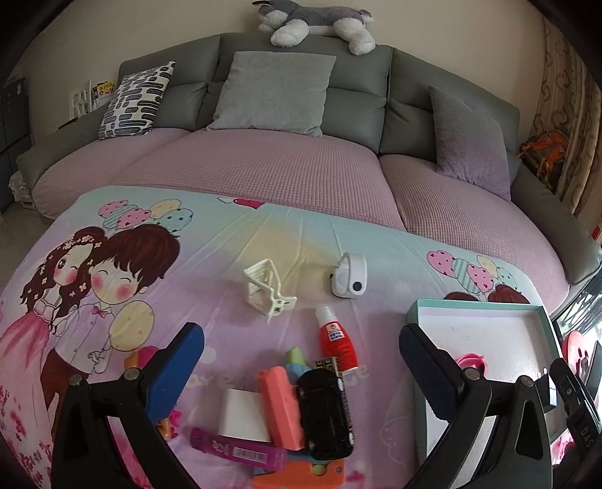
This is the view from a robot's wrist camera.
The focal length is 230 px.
Q: Measure how much further back the red glue bottle at 336,342 is relative to the white block at 245,413.
A: It's 5.9 centimeters farther away.
Q: camera to the white clip at 267,289 distance pls
A: Maybe 20.2 centimeters.
Q: how far away is pixel 403,412 from the camera in this shot
A: About 16.8 centimeters.
Q: Depth to the salmon case at 280,406, please.
A: It's about 14.2 centimeters away.
Q: Identify whichever of the tray at 485,312 and pixel 447,102 lies farther from the camera.
A: Pixel 447,102 sits farther back.
Q: Is the black toy car at 327,410 farther from the camera than the grey sofa at 301,169, or is it the other way around?
A: The farther one is the grey sofa.
Q: Report the depth value at the magenta lead box at 236,447.
A: 12.5 centimeters or so.
Q: what is the distance from camera to pixel 366,168 minus the distance to pixel 388,220
A: By about 14.7 centimeters.
